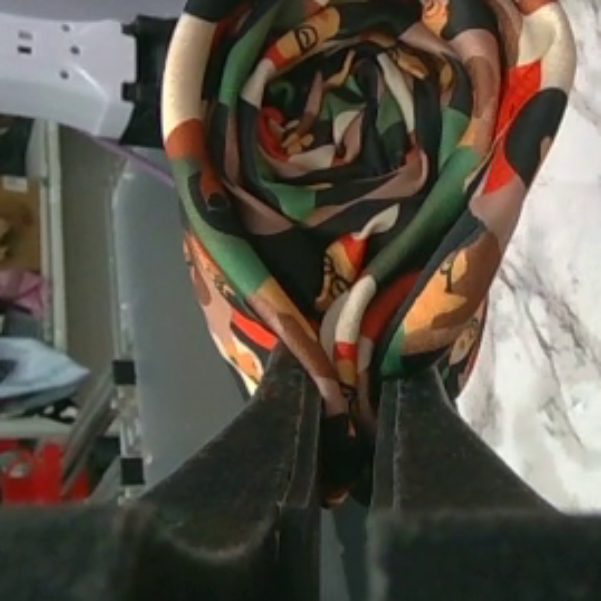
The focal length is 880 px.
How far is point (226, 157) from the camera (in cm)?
12.7
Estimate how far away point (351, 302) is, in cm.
11.6
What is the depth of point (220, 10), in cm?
12.7
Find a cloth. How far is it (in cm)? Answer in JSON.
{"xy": [369, 63], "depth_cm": 14.1}
